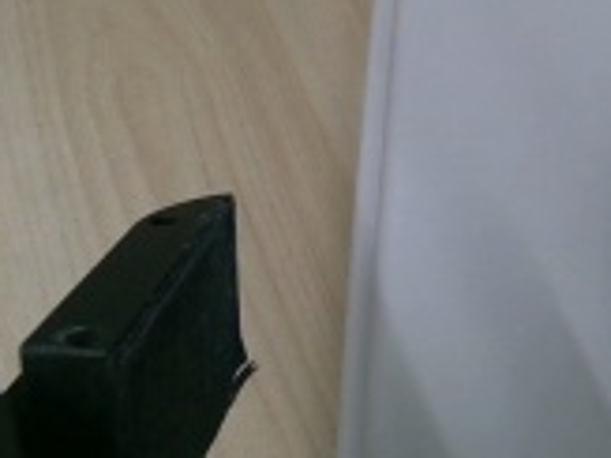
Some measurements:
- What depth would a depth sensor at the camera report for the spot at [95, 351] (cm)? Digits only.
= 7.2
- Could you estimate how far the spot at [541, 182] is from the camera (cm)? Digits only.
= 14.5
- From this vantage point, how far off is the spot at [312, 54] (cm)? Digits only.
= 19.2
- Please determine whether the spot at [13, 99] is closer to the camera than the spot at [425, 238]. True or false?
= False.
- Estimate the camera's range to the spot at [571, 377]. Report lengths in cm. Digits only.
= 13.3
